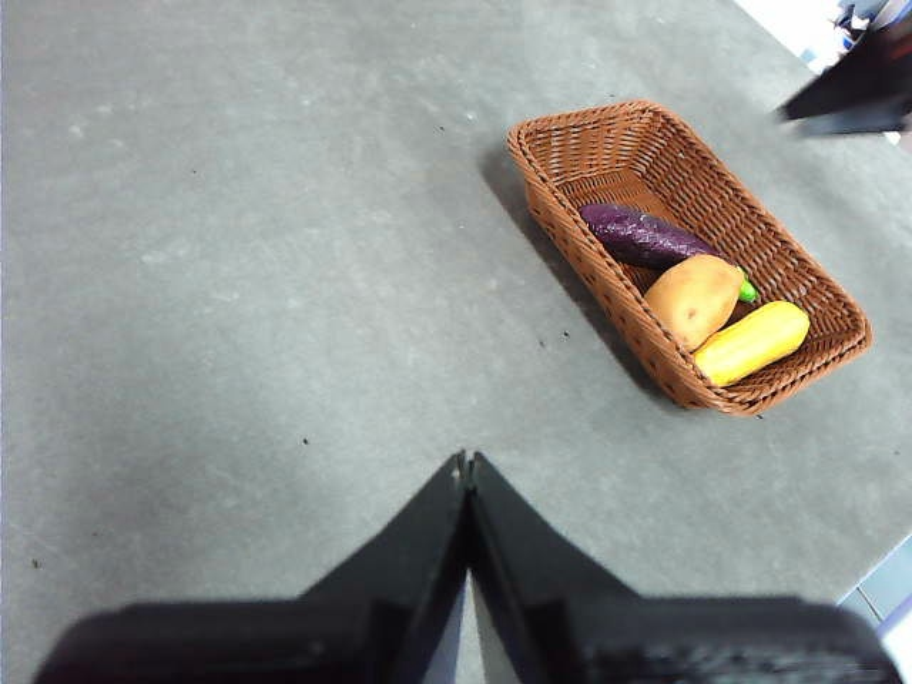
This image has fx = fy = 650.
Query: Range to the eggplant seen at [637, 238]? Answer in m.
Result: 0.533 metres
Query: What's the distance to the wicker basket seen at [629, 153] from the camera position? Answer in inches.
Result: 24.9 inches
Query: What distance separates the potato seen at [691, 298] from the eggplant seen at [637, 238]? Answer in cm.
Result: 7.8 centimetres
